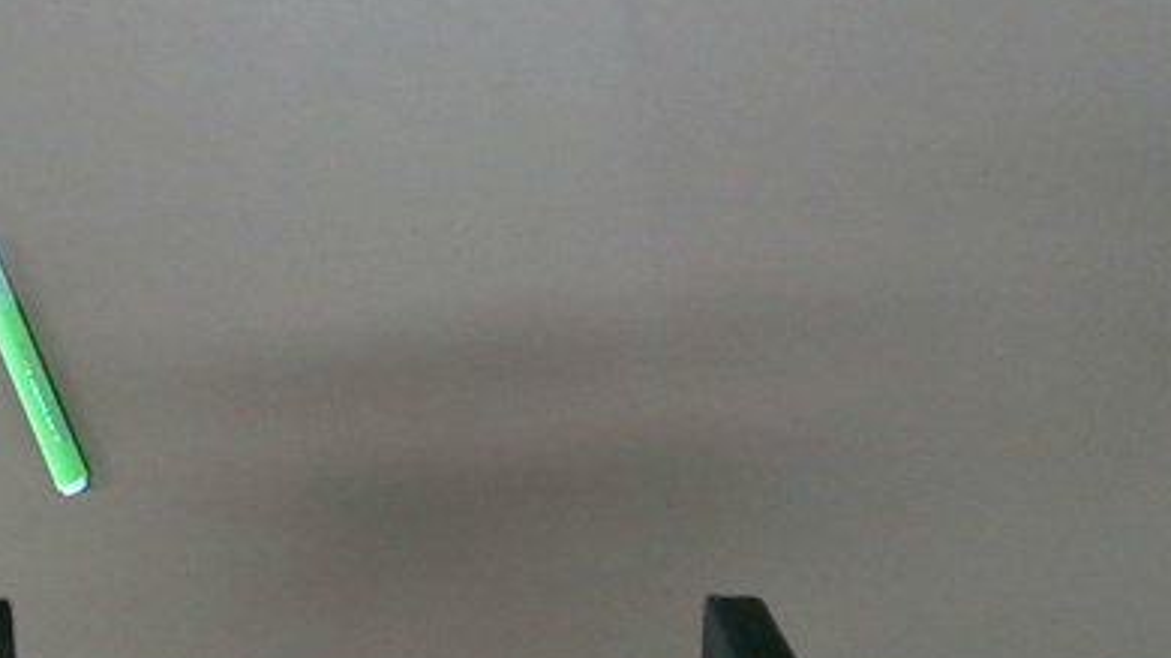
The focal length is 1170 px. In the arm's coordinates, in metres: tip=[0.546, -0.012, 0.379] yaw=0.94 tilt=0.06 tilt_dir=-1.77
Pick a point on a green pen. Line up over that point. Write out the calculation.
Green pen: at (1, 310)
Going straight down, the gripper lands at: (462, 219)
Error right in the image ≈ -0.223 m
Error up in the image ≈ -0.043 m
Image right, in the arm's axes = (cos(yaw), sin(yaw)) = (cos(0.94), sin(0.94)) = (0.590, 0.808)
Image up, in the arm's axes = (-sin(yaw), cos(yaw)) = (-0.808, 0.590)
Move = error right * image right + error up * image up = -0.223 * (0.590, 0.808) + (-0.043) * (-0.808, 0.590) = (-0.097, -0.206) m
New position = tip + move = (0.546, -0.012) + (-0.097, -0.206) = (0.449, -0.218) m
Distance to move = sqrt((-0.097)^2 + (-0.206)^2) = 0.228 m
Lined up before the move (within 0.02 m)? 0.228 >= 0.02, so no
